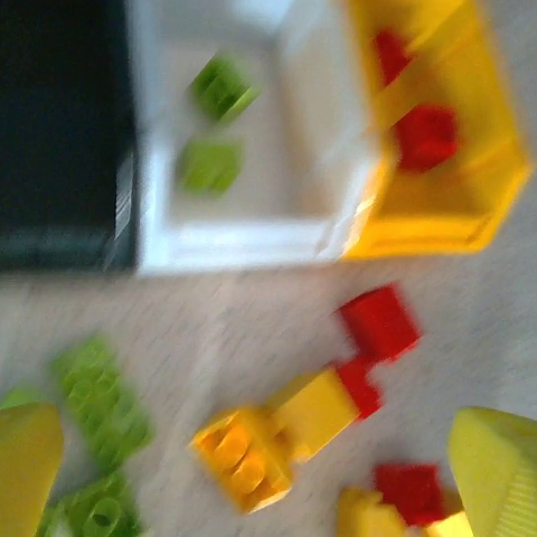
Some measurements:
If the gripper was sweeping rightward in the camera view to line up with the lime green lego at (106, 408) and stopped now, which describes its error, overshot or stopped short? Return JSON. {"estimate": "overshot"}
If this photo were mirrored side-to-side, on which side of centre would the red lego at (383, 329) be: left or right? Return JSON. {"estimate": "left"}
